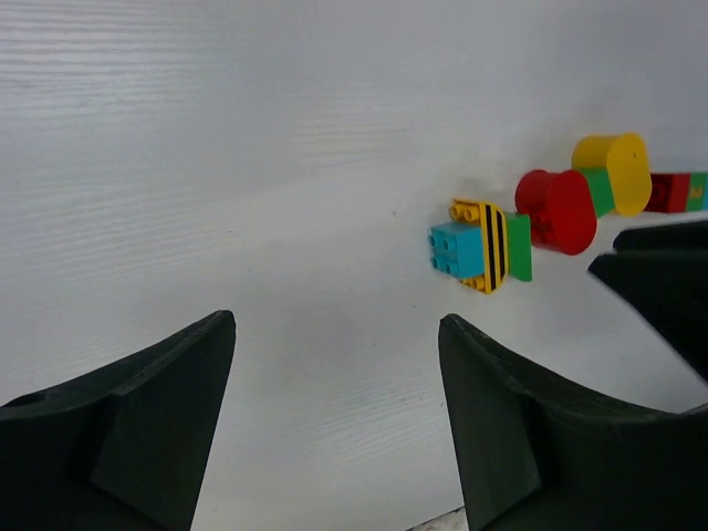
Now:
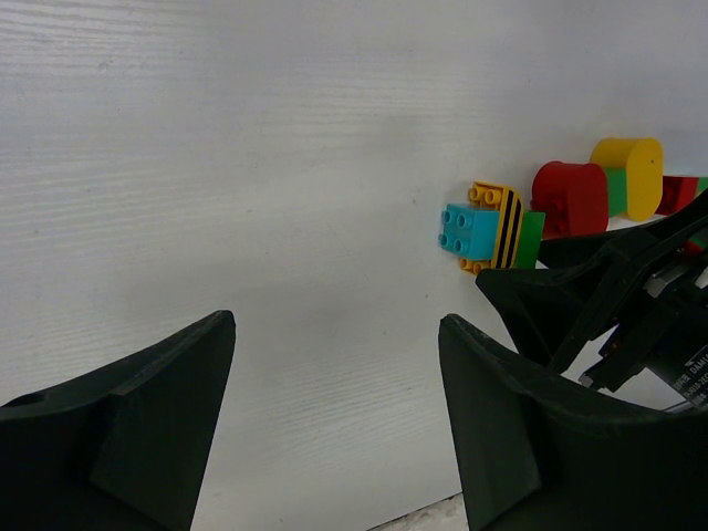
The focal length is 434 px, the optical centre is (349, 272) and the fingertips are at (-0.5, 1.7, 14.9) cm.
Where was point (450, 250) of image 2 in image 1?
[442, 271]
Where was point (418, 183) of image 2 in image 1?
[405, 199]
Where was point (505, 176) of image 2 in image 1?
[487, 189]
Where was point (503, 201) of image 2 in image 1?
[483, 218]
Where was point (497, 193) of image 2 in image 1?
[474, 210]
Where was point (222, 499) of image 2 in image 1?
[222, 515]
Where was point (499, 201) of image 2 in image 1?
[478, 218]
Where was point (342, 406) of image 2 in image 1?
[337, 419]
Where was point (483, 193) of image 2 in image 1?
[462, 211]
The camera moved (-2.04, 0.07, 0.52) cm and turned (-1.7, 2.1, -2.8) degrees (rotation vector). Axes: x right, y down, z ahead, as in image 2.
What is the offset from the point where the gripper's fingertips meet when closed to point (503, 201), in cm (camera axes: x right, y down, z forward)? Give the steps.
Match in image 1: (483, 218)
Lens distortion: small
Corrected for the turn = (483, 218) rotated by (1.7, -2.1, 2.8) degrees = (469, 212)
Shift in x = 469 − 503 = -34 px
Pixels from centre = 469 − 349 = 120 px
Depth = (focal length × move right − pixels from centre × move ahead) ÷ shift = (434 × (-2.04) − 120 × 0.52) ÷ (-34) = (-885.36 − 62.4) ÷ (-34) = -947.76 ÷ (-34) = 27.9 cm
Right of the camera = (x − centre x) × depth ÷ focal length = (503 − 349) × 27.9 ÷ 434 = 9.9 cm
Down from the camera = (y − centre y) × depth ÷ focal length = (201 − 272) × 27.9 ÷ 434 = -4.6 cm
Offset = (right, down, depth) − fingertips = (9.9, -4.6, 27.9) − (-0.5, 1.7, 14.9) = (10.4, -6.3, 13.0) cm
Between the fingers? no
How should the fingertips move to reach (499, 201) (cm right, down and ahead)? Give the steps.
Match in image 1: (478, 218)
Lens distortion: small
Corrected for the turn = (478, 218) rotated by (1.7, -2.1, 2.8) degrees = (464, 211)
Shift in x = 464 − 499 = -35 px
Pixels from centre = 464 − 349 = 115 px
Depth = (focal length × move right − pixels from centre × move ahead) ÷ shift = (434 × (-2.04) − 115 × 0.52) ÷ (-35) = (-885.36 − 59.8) ÷ (-35) = -945.16 ÷ (-35) = 27.0 cm
Right of the camera = (x − centre x) × depth ÷ focal length = (499 − 349) × 27.0 ÷ 434 = 9.3 cm
Down from the camera = (y − centre y) × depth ÷ focal length = (201 − 272) × 27.0 ÷ 434 = -4.4 cm
Offset = (right, down, depth) − fingertips = (9.3, -4.4, 27.0) − (-0.5, 1.7, 14.9) = (9.8, -6.1, 12.1) cm
Between the fingers? no
